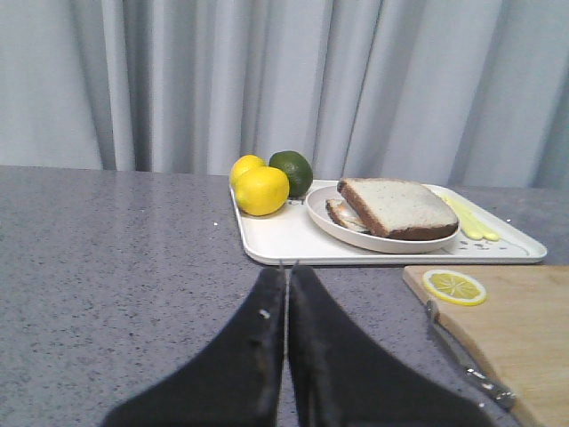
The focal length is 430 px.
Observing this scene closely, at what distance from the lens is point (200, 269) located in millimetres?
441

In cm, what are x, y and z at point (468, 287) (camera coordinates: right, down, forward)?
(17.5, 9.0, 41.8)

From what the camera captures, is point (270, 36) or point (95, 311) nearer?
point (95, 311)

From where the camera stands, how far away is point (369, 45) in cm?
71.3

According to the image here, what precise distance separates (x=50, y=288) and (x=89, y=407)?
0.495 feet

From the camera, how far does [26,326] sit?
0.338 meters

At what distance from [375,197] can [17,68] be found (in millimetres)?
534

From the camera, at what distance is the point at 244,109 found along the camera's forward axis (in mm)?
740

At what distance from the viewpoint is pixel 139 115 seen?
70.7 centimetres

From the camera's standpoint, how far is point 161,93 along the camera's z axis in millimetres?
689

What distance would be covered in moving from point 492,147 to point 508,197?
15.8 centimetres

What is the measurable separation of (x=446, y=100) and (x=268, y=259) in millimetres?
526

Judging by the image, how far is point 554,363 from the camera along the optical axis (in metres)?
0.331

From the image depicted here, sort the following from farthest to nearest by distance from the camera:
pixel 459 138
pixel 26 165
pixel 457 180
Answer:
pixel 457 180 > pixel 459 138 > pixel 26 165

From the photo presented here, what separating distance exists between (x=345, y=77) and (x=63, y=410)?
601mm

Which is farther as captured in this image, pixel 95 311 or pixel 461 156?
pixel 461 156

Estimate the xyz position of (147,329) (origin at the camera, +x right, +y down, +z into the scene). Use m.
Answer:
(-0.109, 0.108, 0.348)

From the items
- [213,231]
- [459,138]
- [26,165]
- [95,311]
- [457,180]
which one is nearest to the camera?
[95,311]

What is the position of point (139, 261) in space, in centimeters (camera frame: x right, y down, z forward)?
(-14.8, 6.9, 44.3)

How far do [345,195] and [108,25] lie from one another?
1.374 ft

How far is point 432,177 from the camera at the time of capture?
848 millimetres

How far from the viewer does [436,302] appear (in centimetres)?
39.7

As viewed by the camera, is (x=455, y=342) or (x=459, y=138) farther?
(x=459, y=138)
